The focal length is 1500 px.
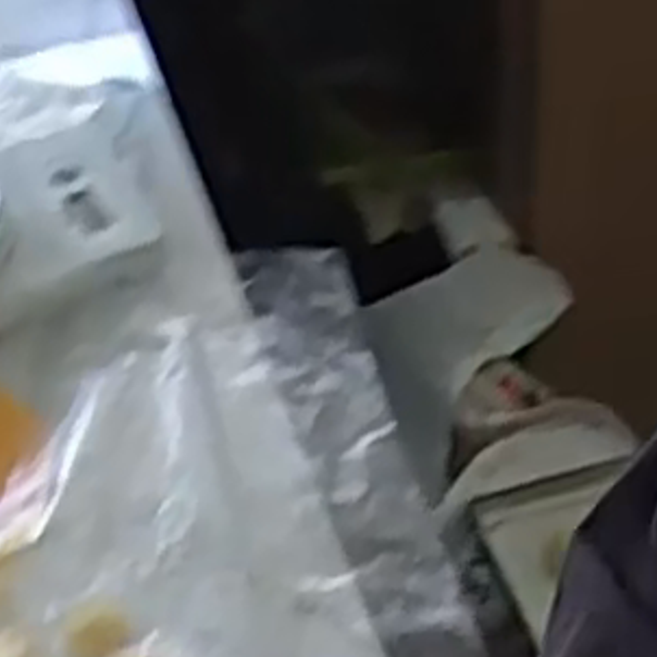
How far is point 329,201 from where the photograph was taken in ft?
4.262

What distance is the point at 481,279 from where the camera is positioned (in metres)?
1.099

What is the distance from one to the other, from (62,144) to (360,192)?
0.554 metres

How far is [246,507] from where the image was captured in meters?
0.580

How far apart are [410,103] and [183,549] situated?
0.876 metres

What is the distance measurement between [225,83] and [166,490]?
0.668 meters

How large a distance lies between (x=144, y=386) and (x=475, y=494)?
17.45 inches

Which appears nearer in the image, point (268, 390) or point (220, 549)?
point (220, 549)

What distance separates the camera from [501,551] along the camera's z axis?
3.275ft

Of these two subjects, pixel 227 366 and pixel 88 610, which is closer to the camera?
pixel 88 610

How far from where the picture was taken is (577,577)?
417 mm

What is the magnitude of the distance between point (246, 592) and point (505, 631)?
0.494 m

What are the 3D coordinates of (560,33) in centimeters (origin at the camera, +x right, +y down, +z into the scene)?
(19.7, -24.9, 131.6)

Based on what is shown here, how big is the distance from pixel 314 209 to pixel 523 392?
0.247 meters

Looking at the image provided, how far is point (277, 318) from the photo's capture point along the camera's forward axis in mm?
681

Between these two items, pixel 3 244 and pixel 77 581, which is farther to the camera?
pixel 3 244

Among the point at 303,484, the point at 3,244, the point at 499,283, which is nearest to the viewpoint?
the point at 303,484

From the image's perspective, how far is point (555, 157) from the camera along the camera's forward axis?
1476mm

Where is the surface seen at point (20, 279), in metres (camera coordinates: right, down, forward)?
(-0.138, -0.022, 0.673)

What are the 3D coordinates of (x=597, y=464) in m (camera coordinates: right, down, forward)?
(0.188, 0.095, 1.054)

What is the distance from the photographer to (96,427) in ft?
2.017

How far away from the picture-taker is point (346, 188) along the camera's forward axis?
1.292m

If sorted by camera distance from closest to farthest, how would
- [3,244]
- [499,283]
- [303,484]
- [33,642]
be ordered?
1. [33,642]
2. [303,484]
3. [3,244]
4. [499,283]
